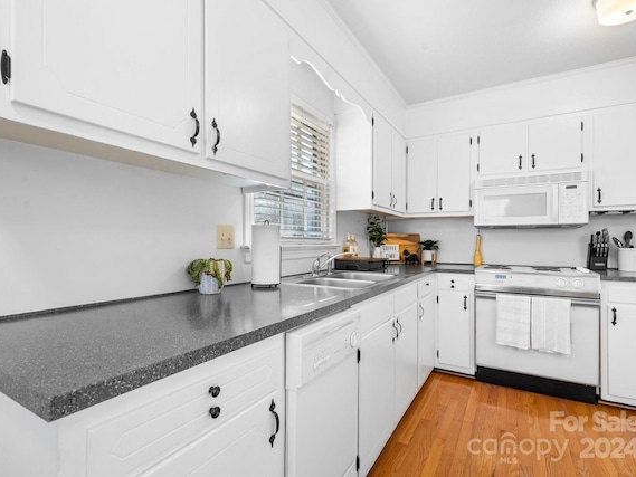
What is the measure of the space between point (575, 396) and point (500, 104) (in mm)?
2482

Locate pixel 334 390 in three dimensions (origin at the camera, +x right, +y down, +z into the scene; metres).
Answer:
(0.06, 0.59, 1.35)

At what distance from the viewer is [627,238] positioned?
2.91 meters

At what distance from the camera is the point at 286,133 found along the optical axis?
1.66m

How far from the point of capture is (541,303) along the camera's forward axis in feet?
8.70

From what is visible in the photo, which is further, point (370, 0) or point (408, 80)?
point (408, 80)

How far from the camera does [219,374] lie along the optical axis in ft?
2.74

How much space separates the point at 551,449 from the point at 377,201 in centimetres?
191

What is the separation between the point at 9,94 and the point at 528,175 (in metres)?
3.43

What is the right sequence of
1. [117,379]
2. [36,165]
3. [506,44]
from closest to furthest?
1. [117,379]
2. [36,165]
3. [506,44]

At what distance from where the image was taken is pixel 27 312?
1.02 meters

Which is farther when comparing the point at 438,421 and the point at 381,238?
the point at 381,238

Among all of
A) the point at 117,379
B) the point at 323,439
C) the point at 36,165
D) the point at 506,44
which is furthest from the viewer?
the point at 506,44

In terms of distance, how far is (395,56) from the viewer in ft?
8.65

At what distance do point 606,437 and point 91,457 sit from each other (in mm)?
2779

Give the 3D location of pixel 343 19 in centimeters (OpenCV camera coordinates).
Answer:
(16, -137, 218)

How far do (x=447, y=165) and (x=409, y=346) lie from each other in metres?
1.91

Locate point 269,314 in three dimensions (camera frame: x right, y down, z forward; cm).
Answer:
(-16, 25, 116)

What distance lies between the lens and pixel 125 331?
2.97 feet

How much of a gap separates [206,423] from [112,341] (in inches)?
11.8

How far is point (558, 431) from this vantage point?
2201 mm

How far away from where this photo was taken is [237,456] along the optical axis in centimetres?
89
